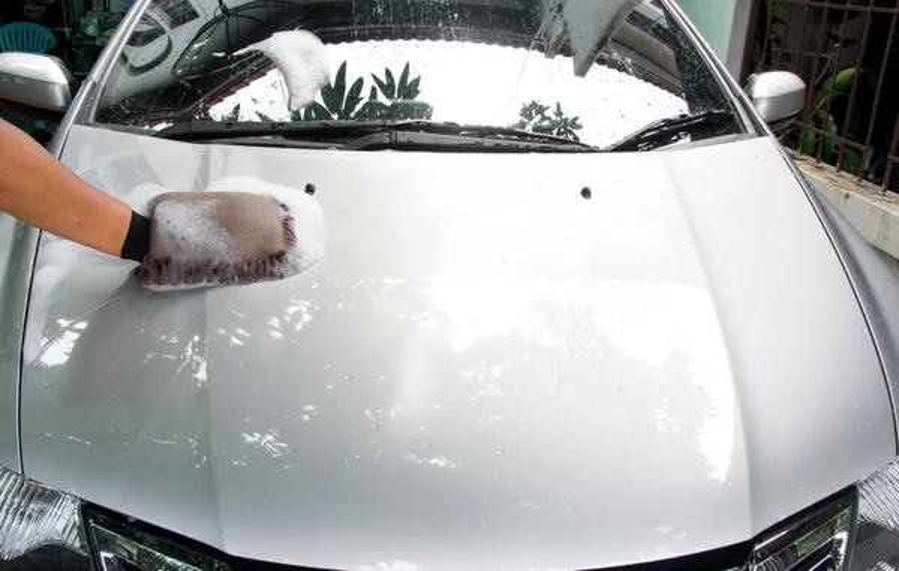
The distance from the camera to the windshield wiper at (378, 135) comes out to 2.40 metres.
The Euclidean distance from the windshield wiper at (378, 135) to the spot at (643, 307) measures 0.64 metres.
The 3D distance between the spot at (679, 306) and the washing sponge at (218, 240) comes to 0.73 metres.
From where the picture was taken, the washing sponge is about 2.07 metres away.
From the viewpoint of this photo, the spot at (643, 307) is 2.04 metres away.
